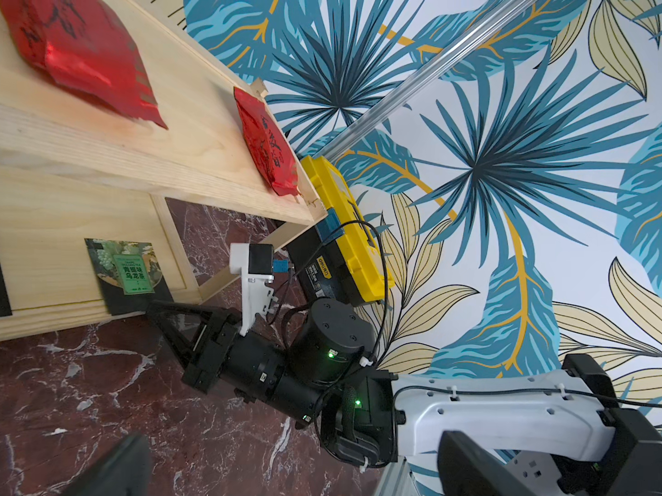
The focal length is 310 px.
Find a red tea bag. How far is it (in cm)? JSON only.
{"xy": [274, 157], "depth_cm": 27.7}
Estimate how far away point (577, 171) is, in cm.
63.2
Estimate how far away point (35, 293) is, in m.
0.27
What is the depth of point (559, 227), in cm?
64.3
